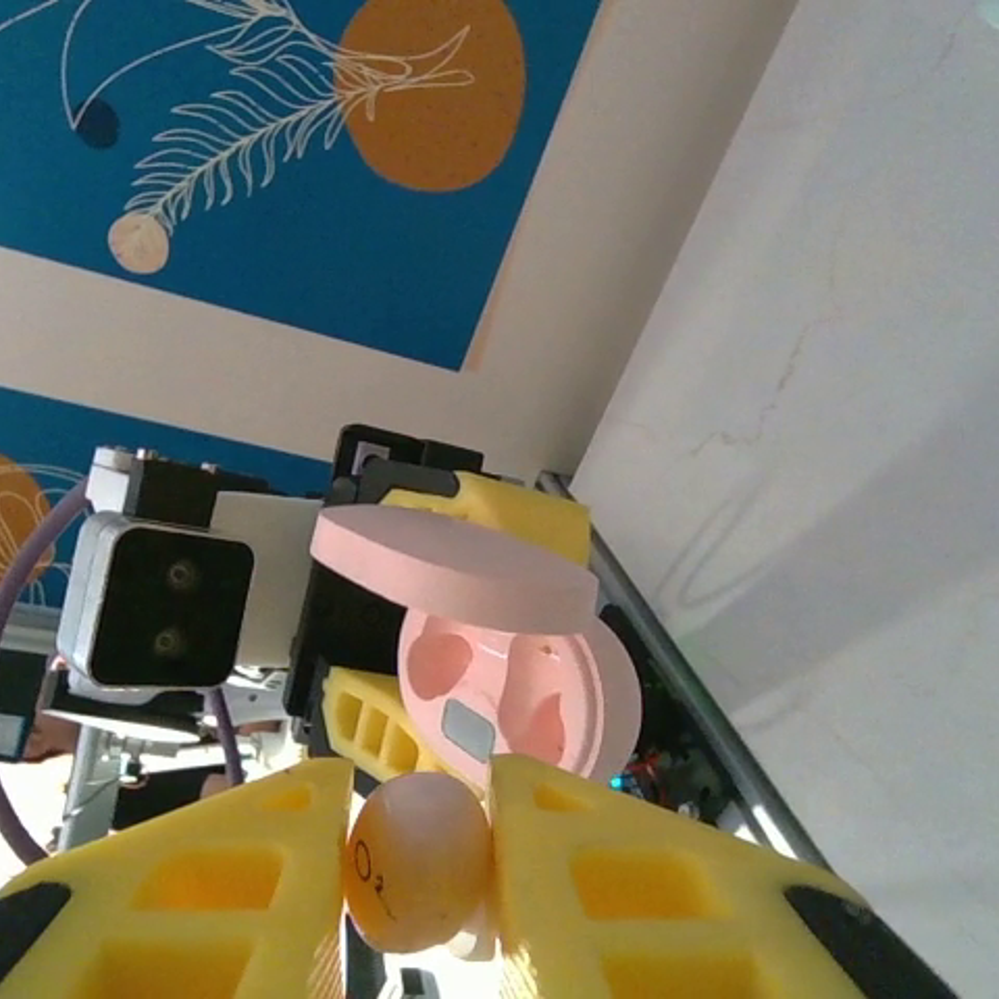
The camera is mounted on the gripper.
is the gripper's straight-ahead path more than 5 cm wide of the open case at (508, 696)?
nope
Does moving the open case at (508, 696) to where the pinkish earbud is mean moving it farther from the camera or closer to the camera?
closer
